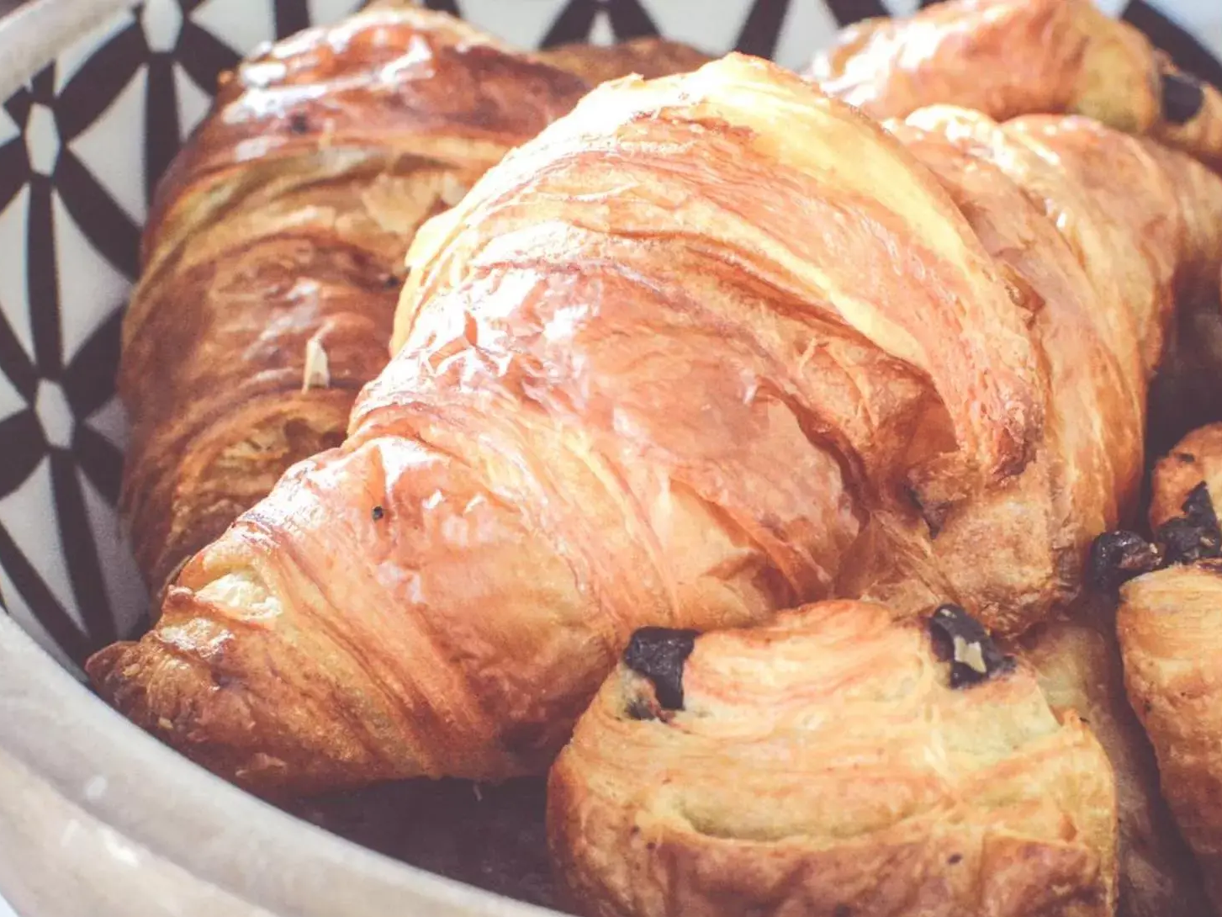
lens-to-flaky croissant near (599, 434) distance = 248 millimeters
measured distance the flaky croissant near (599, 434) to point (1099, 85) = 126 millimeters
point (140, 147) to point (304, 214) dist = 42 millimeters
